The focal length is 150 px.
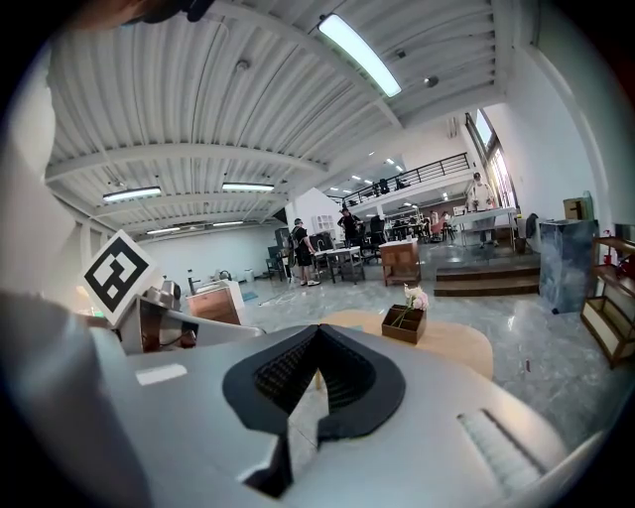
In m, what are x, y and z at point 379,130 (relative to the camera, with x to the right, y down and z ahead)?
(1.066, -2.197, 2.165)

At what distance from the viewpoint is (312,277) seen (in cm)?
388.7

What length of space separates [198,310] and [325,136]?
3099mm

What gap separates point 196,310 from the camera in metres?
1.228

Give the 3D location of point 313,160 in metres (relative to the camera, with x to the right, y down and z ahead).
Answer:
(-0.164, -2.017, 2.989)

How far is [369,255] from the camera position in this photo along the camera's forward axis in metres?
3.689

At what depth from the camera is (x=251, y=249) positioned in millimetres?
4880

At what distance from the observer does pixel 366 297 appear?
7.601 feet

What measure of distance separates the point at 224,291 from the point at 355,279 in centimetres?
243.5

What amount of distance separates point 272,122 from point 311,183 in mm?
1997

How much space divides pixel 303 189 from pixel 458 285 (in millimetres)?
3990

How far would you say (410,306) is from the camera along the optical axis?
646mm

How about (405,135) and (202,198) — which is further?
(202,198)

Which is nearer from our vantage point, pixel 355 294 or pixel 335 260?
pixel 355 294

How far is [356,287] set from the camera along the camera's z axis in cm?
287.9

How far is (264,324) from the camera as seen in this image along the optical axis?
2026 millimetres

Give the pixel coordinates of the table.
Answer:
[461,347]

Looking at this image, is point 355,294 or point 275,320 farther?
point 355,294
